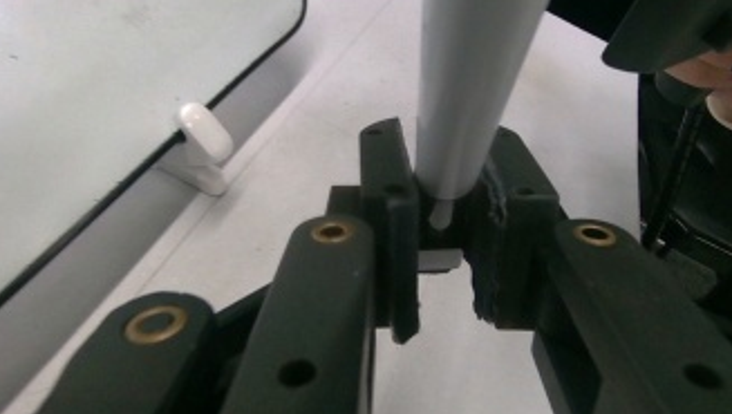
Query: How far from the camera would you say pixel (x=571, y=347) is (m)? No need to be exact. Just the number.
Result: 0.08
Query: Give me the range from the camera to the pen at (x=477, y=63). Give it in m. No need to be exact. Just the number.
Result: 0.06
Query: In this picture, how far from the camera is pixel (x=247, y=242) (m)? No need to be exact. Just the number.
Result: 0.19
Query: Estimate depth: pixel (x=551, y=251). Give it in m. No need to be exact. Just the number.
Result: 0.08
